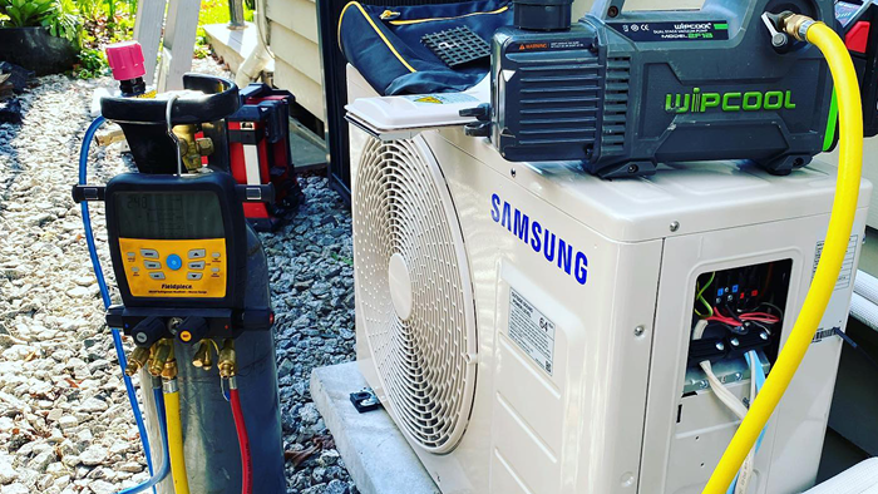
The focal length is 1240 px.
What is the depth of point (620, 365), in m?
1.25
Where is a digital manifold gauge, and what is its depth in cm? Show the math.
Position in the image: (185, 258)
Endpoints: (132, 173), (230, 336)
Size in the image = √((230 - 132)² + (336 - 173)²) = 190 px
Physical size ≈ 22.6 cm
Distance from the camera = focal length × physical size / size in the image = 1240 × 22.6 / 190 = 147.5 cm
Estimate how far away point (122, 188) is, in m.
1.44
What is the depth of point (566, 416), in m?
1.32
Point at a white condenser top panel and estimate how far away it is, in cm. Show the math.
Position in the image: (669, 193)
Endpoints: (432, 137), (864, 204)
Size in the image = √((864 - 432)² + (204 - 137)²) = 437 px
Physical size ≈ 44.5 cm
Distance from the camera = focal length × physical size / size in the image = 1240 × 44.5 / 437 = 126.3 cm
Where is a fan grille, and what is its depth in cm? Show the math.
Position in the image: (434, 289)
Endpoints: (391, 143), (439, 451)
Size in the image = √((439 - 391)² + (451 - 143)²) = 312 px
Physical size ≈ 41.8 cm
Distance from the camera = focal length × physical size / size in the image = 1240 × 41.8 / 312 = 166.1 cm
